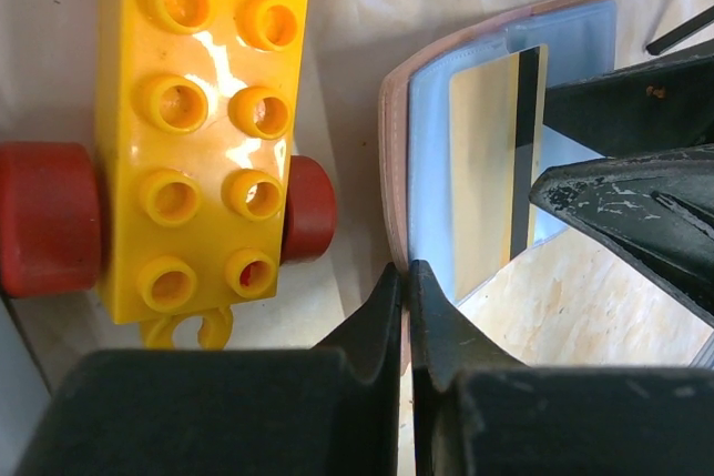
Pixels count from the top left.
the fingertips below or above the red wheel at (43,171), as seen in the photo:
Below.
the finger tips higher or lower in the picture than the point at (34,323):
Higher.
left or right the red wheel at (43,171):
Left.
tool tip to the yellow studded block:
3.8 inches.
